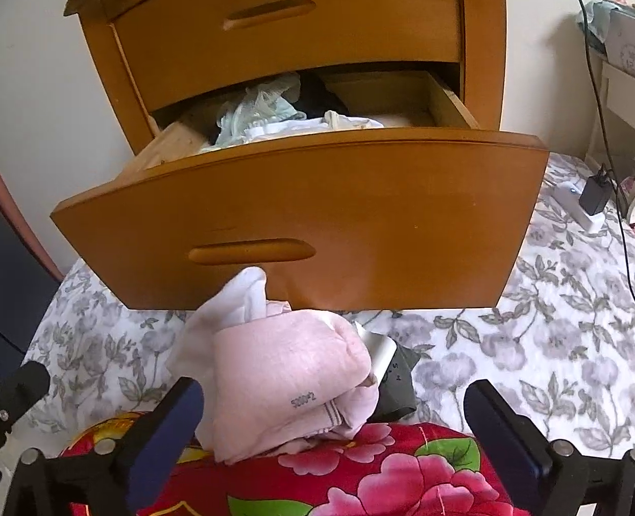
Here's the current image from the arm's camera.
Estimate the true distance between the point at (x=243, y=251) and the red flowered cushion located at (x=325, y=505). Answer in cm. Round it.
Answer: 17 centimetres
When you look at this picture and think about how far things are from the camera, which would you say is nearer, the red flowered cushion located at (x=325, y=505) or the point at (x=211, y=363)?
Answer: the red flowered cushion located at (x=325, y=505)
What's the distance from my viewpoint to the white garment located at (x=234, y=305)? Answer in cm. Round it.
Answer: 22 centimetres
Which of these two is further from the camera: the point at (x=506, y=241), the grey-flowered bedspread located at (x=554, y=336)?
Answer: the grey-flowered bedspread located at (x=554, y=336)
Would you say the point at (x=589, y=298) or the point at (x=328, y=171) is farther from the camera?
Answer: the point at (x=589, y=298)
